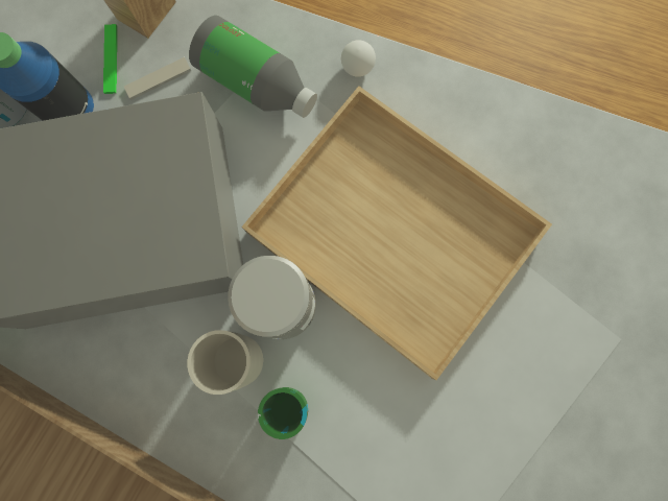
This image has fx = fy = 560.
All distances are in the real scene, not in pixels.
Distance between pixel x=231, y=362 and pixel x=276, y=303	13 centimetres
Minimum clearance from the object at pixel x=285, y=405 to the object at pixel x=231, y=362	2 centimetres
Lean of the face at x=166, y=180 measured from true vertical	90°
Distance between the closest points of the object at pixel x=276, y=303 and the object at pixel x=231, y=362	1 centimetre
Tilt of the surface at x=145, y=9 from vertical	0°
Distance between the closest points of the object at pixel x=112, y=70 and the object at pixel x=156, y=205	7 centimetres
